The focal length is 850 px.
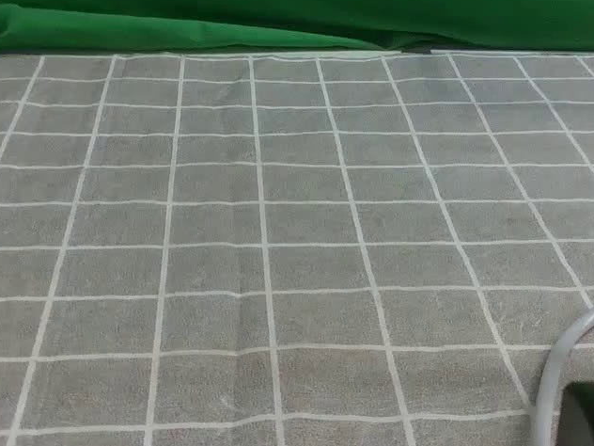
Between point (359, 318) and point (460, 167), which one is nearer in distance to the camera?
point (359, 318)

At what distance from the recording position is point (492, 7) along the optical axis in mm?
585

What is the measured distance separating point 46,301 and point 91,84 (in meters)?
0.214

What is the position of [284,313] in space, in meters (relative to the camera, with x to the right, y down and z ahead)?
(-0.006, 0.040, 0.368)

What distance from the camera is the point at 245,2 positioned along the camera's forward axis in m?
0.585

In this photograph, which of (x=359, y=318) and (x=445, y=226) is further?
(x=445, y=226)

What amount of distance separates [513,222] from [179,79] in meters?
0.243

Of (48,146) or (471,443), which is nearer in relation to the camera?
(471,443)

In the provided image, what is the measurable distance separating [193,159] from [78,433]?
0.646 ft

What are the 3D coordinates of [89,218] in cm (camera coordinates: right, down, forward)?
(-10.3, -0.2, 42.5)

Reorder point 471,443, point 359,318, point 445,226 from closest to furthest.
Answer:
point 471,443 → point 359,318 → point 445,226

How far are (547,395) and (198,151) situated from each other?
0.790 feet

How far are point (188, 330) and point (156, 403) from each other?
42 millimetres

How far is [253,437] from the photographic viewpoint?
0.312m

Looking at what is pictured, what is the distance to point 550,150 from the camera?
1.594 ft

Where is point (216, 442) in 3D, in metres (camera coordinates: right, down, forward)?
(-0.029, 0.080, 0.310)

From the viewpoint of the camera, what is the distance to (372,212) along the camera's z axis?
17.08 inches

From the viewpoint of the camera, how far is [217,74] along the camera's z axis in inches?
22.02

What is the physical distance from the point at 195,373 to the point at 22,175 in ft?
0.592

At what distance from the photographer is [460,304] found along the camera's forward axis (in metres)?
0.376

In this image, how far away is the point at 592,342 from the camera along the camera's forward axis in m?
0.357

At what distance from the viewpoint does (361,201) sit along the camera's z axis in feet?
1.449

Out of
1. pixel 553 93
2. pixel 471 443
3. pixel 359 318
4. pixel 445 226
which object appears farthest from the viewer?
pixel 553 93
